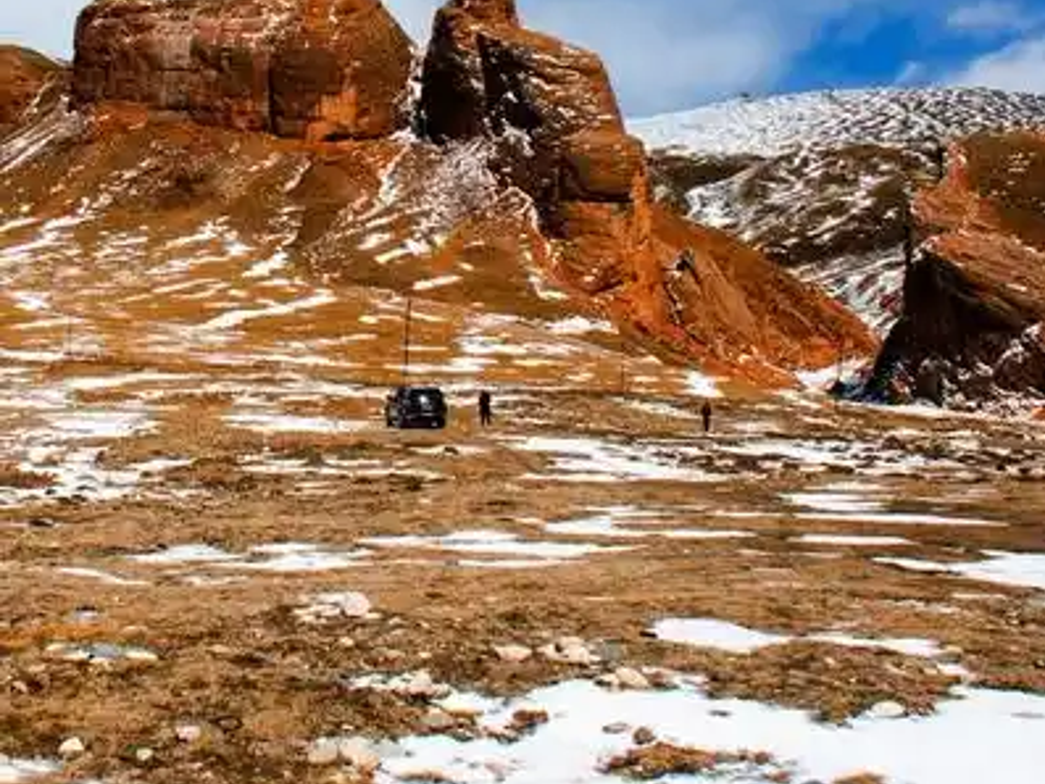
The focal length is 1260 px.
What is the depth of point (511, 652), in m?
11.71
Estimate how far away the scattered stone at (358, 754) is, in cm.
868.8
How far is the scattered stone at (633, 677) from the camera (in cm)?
1086.3
